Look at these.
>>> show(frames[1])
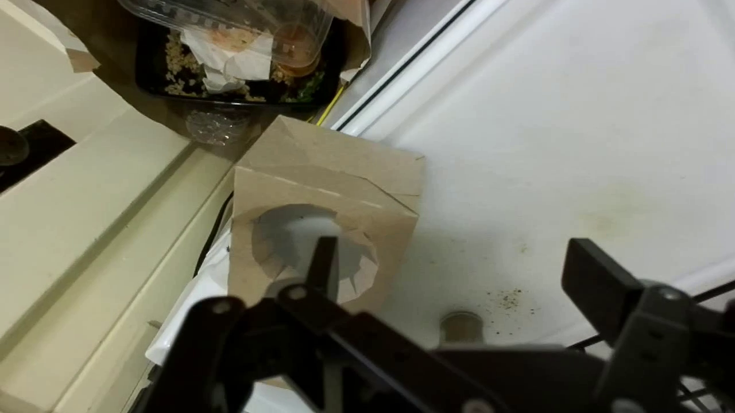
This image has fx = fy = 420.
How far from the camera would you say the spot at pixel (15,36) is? 24.1 inches.
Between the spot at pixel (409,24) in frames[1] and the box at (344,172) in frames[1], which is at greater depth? The spot at pixel (409,24) in frames[1].
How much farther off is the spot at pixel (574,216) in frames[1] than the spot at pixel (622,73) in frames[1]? 2.4 inches.
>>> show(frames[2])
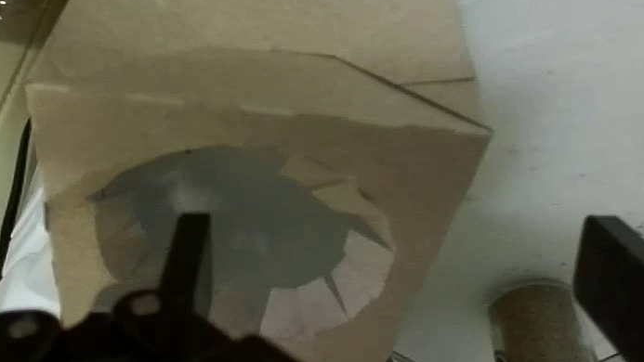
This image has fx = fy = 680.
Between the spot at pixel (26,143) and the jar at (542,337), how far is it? 14.2 inches.
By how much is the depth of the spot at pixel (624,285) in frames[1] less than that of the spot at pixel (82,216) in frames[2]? 2.0 inches.
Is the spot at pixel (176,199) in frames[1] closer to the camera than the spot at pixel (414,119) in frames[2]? No.
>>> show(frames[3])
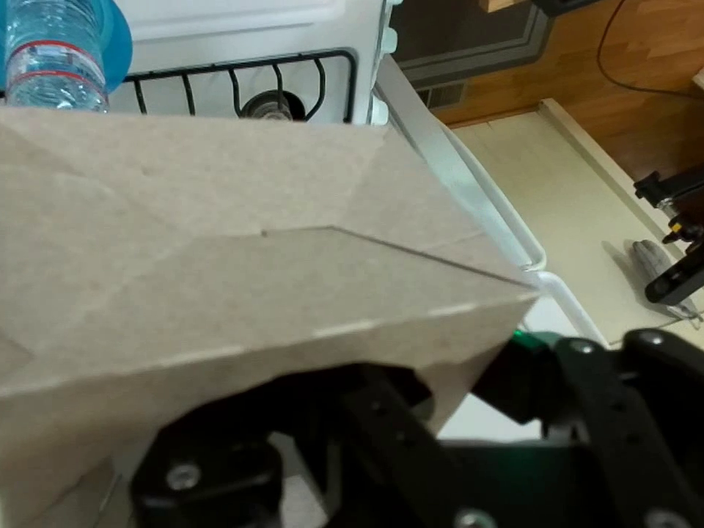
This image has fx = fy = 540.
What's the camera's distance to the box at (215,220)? 4.8 inches.
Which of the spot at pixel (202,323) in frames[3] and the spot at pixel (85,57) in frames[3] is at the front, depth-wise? The spot at pixel (202,323) in frames[3].
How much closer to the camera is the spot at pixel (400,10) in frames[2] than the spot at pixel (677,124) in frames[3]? 101.6 inches.
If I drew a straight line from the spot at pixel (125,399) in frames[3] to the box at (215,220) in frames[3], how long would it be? 1.8 inches.
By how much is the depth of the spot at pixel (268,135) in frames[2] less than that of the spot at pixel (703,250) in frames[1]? 6.4 inches.
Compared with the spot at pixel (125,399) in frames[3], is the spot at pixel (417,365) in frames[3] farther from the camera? Yes.
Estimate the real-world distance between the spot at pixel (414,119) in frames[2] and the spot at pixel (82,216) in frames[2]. 3.5 inches.
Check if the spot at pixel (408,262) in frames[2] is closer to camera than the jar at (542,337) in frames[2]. Yes.
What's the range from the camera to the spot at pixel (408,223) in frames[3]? 5.5 inches.
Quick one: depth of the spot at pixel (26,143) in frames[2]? 18.5 inches.
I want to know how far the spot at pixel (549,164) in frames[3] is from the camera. 82.7 inches.
